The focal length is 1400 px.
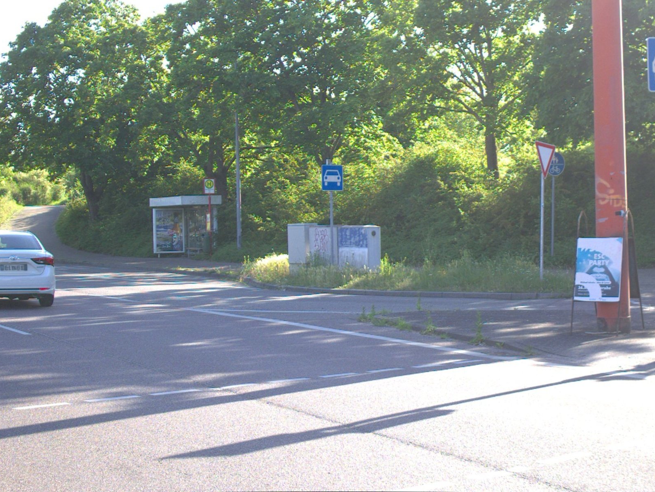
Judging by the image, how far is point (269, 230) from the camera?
166 ft

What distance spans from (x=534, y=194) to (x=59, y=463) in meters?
29.3

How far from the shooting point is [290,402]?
11.9 metres

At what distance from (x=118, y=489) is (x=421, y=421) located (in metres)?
3.17

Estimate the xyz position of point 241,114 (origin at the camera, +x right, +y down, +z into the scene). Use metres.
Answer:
(-3.03, -4.60, 49.28)

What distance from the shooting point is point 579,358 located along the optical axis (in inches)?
627

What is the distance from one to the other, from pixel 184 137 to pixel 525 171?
29.8 metres

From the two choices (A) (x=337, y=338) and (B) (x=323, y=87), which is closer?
(A) (x=337, y=338)

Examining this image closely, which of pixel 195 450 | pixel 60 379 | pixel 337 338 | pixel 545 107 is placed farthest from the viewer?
pixel 545 107

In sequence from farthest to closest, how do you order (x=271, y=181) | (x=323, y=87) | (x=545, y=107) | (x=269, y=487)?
(x=271, y=181), (x=323, y=87), (x=545, y=107), (x=269, y=487)

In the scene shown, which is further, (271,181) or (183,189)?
(183,189)

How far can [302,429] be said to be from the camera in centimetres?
1013

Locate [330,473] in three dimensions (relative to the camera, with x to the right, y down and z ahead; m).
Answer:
(0.02, 1.37, 8.55)

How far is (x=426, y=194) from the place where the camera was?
4147 cm

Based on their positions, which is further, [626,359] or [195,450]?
[626,359]

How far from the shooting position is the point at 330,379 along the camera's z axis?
44.5ft

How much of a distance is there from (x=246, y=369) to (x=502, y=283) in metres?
14.9

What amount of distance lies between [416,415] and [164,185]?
180ft

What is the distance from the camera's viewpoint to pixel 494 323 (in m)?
18.2

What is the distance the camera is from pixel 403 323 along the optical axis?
2086 centimetres

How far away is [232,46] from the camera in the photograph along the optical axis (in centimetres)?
4709

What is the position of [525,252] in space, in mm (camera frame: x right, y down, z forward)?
(5063, 175, 35985)

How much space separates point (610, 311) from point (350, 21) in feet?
98.7
